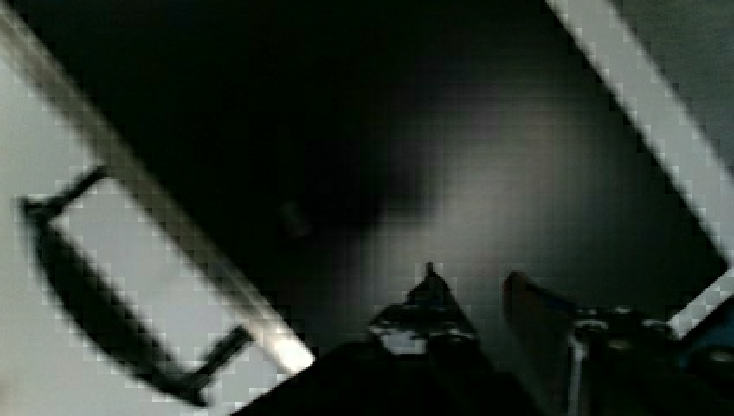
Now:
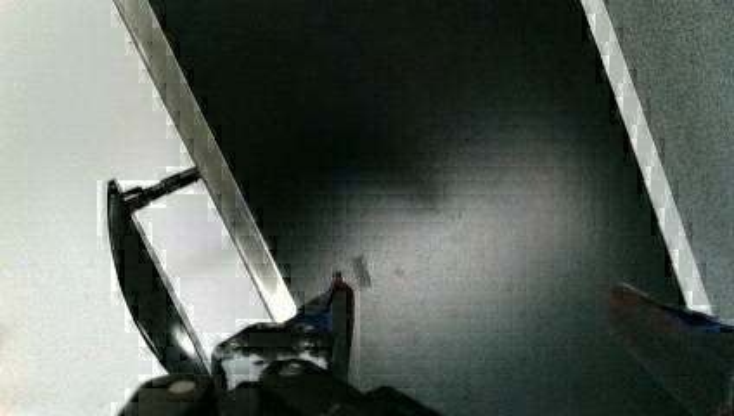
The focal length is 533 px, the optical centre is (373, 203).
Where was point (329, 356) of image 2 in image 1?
on the gripper
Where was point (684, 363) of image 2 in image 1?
on the gripper
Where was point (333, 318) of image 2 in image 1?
on the gripper
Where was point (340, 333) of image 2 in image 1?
on the gripper
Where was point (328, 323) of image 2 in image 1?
on the gripper
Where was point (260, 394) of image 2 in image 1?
on the gripper
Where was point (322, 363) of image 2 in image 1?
on the gripper
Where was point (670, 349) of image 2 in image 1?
on the gripper
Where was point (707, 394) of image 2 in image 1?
on the gripper
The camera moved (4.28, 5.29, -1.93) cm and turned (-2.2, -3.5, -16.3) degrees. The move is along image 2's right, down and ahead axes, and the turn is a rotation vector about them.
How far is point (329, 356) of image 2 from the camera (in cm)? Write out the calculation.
Same point in image 1: it moves with the camera, so can't triangulate
Depth ≈ 11.2 cm
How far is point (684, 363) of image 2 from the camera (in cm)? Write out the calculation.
Same point in image 1: it moves with the camera, so can't triangulate
Depth ≈ 12.8 cm
